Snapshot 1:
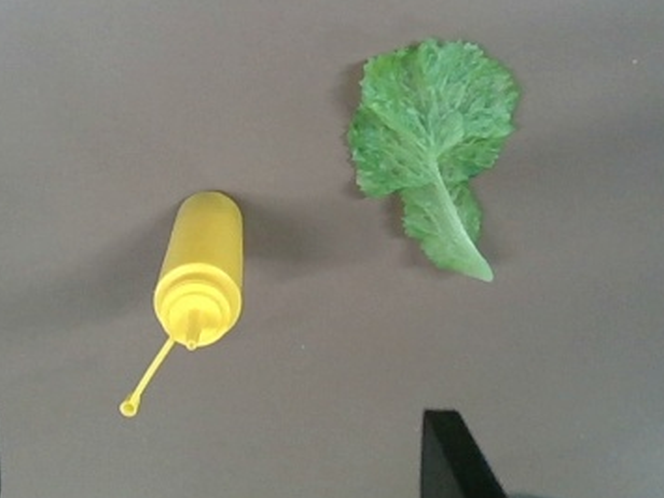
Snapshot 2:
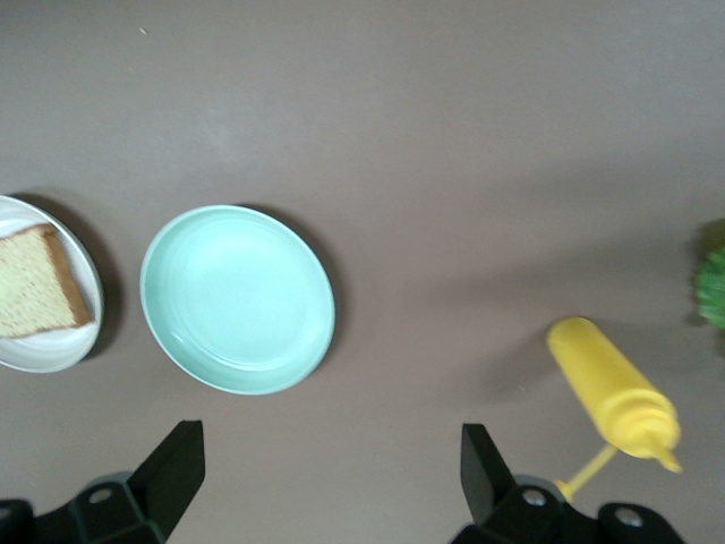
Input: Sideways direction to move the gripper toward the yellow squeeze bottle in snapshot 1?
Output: left
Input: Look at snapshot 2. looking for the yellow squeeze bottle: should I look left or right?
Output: right
